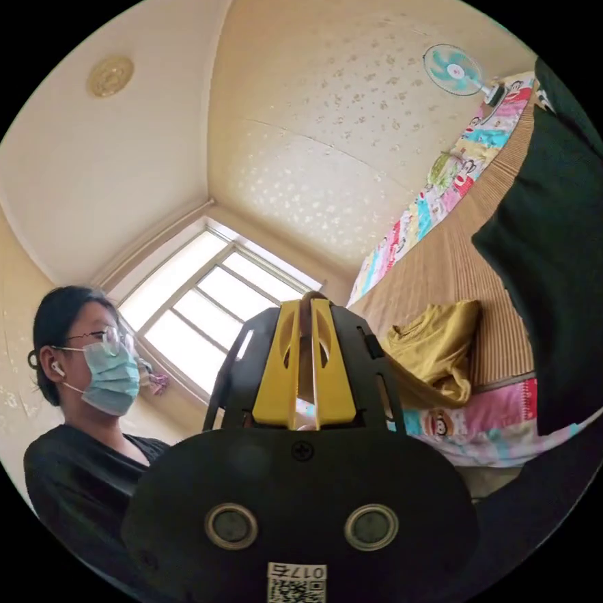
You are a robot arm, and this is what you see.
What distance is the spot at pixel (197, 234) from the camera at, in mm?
2925 mm, roughly.
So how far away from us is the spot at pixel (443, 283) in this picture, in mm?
The spot at pixel (443, 283) sits about 595 mm away.
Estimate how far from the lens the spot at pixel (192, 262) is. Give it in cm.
Close to 270.1 cm.
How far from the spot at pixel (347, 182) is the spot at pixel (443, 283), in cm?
Estimated: 162.2 cm.
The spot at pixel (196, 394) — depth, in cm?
About 181.7 cm.
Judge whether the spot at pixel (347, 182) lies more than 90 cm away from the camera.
Yes.
